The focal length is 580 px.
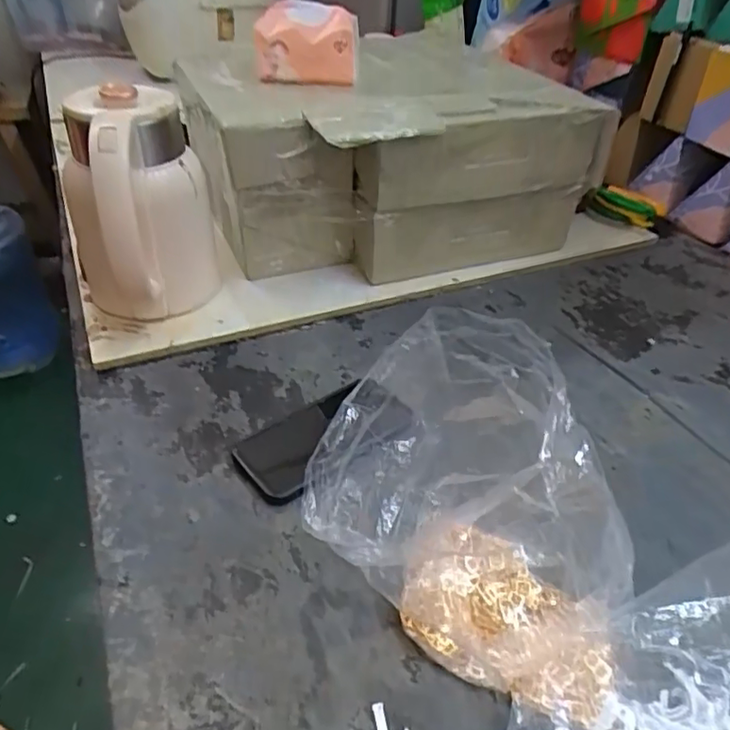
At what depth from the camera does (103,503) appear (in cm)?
49.3

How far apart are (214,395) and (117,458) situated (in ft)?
0.368

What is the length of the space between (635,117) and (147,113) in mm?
702

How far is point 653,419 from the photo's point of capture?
585mm

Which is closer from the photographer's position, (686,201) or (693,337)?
(693,337)

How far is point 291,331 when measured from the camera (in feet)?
2.259

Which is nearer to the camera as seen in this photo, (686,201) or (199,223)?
(199,223)

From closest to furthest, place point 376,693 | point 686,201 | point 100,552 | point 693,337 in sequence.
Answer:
point 376,693
point 100,552
point 693,337
point 686,201

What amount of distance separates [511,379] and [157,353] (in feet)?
1.438

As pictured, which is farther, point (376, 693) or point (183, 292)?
point (183, 292)

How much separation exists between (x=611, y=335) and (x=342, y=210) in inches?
13.82

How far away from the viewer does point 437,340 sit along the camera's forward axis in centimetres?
33.7

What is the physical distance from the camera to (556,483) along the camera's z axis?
0.273m

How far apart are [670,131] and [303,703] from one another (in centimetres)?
90.8

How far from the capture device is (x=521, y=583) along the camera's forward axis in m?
0.440

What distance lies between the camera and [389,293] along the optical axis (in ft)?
2.393

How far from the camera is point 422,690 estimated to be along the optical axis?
15.27 inches

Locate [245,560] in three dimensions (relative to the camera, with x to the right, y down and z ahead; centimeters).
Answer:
(-9.3, 15.2, 45.2)

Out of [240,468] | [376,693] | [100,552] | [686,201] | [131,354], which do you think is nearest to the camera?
[376,693]

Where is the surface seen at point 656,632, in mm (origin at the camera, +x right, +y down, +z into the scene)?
(170, 155, 337)

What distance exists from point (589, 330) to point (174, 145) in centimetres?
52.0

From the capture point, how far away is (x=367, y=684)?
0.388 meters

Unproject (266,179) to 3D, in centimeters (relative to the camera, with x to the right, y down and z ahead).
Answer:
(-11.3, -21.3, 66.7)
